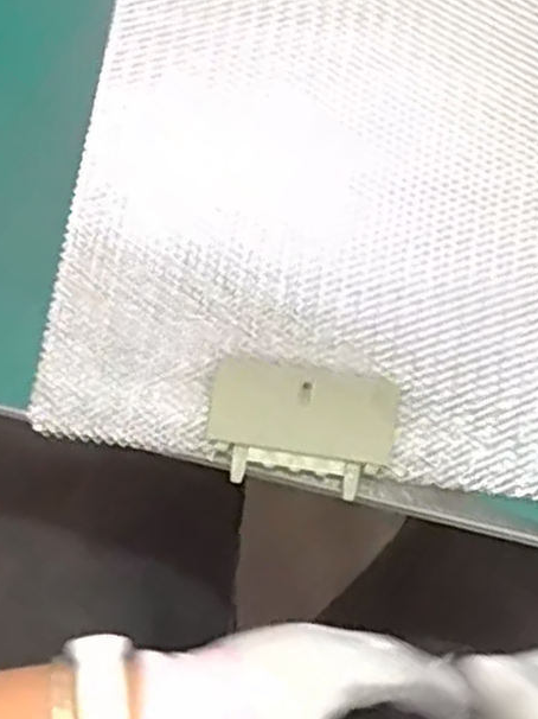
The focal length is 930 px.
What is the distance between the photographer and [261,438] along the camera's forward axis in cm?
43.1

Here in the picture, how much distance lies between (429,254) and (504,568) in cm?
32.7

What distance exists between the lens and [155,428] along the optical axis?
0.434 meters

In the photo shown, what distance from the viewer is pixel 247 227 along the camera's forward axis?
462mm

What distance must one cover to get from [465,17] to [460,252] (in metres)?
0.131

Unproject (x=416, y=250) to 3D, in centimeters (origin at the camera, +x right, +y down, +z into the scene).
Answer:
(7.1, -5.2, 45.6)

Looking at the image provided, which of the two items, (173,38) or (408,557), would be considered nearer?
(173,38)

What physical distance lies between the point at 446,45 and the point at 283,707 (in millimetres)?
337

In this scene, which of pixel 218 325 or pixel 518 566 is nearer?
pixel 218 325

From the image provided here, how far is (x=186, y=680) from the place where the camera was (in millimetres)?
411

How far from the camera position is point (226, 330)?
0.447 m

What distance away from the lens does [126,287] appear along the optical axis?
451 millimetres

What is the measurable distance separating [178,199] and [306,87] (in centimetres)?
9.1

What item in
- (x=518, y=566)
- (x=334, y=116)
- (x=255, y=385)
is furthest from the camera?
(x=518, y=566)

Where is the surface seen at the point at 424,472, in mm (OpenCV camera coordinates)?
(72, 52, 430)

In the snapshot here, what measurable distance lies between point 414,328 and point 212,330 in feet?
0.315

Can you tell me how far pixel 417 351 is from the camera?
443mm

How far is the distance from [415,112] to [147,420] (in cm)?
20.8

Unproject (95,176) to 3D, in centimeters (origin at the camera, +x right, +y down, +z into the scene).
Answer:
(-8.5, -8.9, 46.0)

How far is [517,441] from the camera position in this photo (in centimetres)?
43.3

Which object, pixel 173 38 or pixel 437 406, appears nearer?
pixel 437 406

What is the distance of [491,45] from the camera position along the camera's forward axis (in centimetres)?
49.0

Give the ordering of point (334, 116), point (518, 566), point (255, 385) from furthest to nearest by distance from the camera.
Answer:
point (518, 566)
point (334, 116)
point (255, 385)
